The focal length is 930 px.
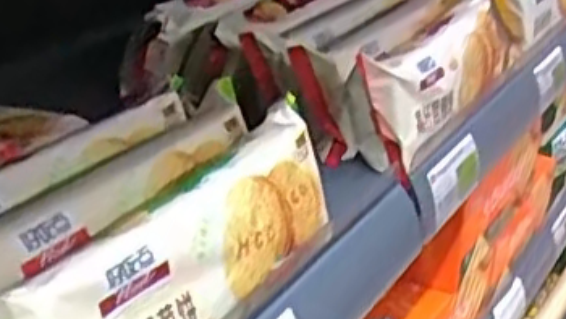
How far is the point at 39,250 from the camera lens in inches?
14.95

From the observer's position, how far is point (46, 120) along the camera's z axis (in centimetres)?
54.9

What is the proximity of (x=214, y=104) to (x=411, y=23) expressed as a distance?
0.205 m

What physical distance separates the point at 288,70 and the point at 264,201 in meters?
0.176

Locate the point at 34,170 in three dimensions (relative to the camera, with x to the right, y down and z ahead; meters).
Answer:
(-0.112, 0.006, 0.442)

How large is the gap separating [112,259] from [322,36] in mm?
318

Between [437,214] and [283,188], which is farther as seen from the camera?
[437,214]

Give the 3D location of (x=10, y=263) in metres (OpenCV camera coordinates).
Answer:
(-0.103, 0.040, 0.370)

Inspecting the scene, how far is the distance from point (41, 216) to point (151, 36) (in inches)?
11.02

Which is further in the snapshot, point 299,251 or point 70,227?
point 299,251

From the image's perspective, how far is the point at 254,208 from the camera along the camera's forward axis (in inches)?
16.75

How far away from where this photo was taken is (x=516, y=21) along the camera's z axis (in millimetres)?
746

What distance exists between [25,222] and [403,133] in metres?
0.257

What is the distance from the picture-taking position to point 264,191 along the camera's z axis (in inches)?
17.08

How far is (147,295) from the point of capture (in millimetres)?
373

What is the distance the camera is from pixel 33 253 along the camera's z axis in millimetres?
378

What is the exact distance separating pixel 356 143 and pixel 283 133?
0.430ft

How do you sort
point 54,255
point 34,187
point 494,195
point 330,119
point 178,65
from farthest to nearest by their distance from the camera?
point 494,195 → point 178,65 → point 330,119 → point 34,187 → point 54,255

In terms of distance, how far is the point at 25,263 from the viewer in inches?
14.74

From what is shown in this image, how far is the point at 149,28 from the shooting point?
0.647 meters

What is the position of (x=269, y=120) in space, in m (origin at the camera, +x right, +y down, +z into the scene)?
(-0.007, -0.020, 0.481)

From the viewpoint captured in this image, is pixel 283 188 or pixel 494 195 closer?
pixel 283 188

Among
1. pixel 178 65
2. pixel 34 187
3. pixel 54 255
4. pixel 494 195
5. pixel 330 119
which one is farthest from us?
pixel 494 195
